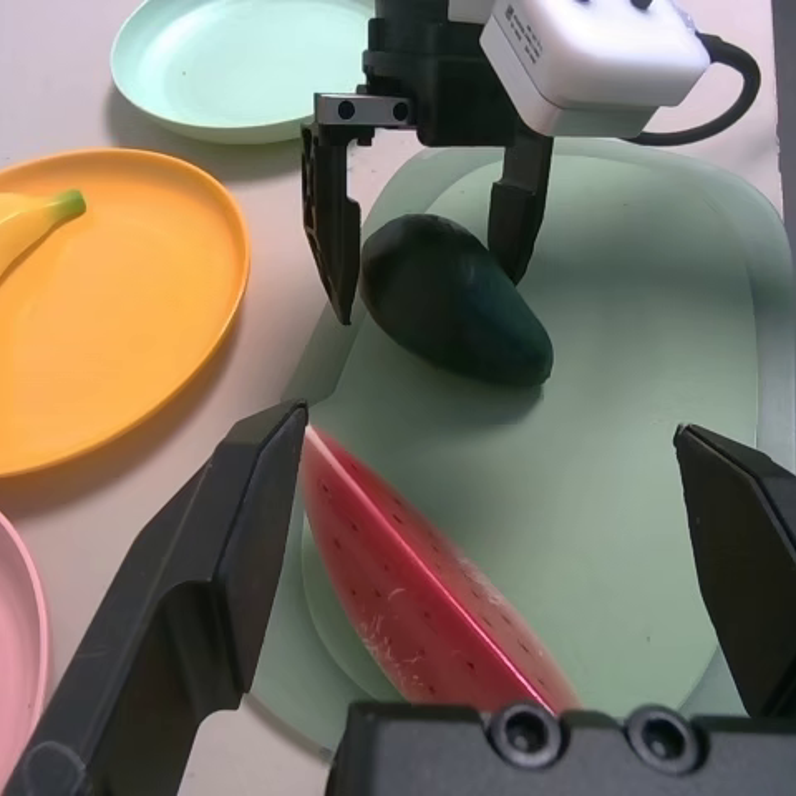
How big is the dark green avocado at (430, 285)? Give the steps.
Physical span ≈ 9.4 cm
Opposite edges: (376, 231), (530, 385)
Span in pixels = √((530 - 376)² + (385 - 231)²) = 218 px
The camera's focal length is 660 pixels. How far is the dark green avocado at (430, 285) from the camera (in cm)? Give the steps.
Distance = focal length · physical span / span in pixels = 660 · 9.4 / 218 = 28.5 cm
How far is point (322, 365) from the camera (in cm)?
31.4
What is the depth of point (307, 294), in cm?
33.7
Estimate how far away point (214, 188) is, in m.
0.360
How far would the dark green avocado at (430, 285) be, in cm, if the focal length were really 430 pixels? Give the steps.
Distance = focal length · physical span / span in pixels = 430 · 9.4 / 218 = 18.5 cm
